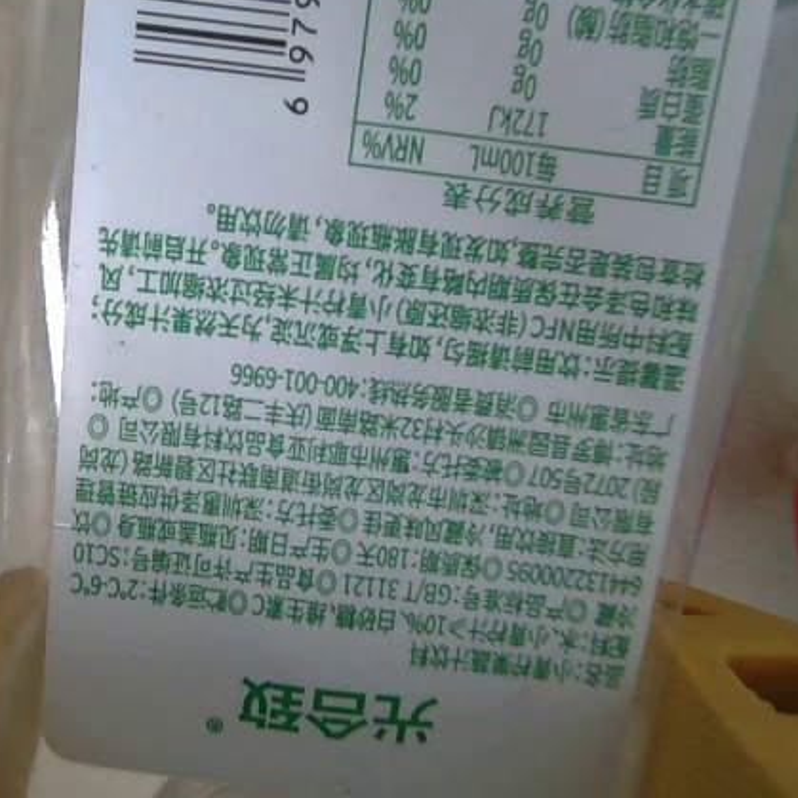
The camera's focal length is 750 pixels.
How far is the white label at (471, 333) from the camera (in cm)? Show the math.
True span ≈ 5.2 cm
Opposite edges: (68, 309), (703, 347)
Span in the image = √((703 − 68)² + (347 − 309)²) = 636 px
Distance from the camera = focal length × true span ÷ span in the image = 750 × 5.2 ÷ 636 = 6.1 cm
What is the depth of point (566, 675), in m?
0.066
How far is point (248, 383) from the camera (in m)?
0.062
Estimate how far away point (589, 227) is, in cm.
6.0
